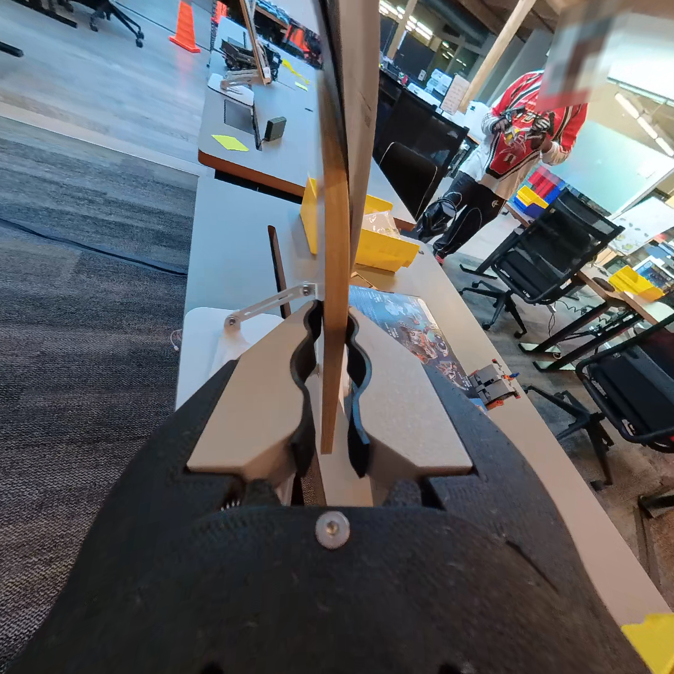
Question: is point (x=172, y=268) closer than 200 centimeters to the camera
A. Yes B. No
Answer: A

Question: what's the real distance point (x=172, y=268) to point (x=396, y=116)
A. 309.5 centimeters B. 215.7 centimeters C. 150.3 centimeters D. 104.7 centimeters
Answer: C

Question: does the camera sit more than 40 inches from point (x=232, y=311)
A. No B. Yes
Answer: A

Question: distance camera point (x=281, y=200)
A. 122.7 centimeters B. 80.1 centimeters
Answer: B

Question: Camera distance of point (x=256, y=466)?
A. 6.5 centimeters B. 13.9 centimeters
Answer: A

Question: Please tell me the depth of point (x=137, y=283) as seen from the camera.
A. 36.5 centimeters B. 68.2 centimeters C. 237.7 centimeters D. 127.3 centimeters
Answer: D

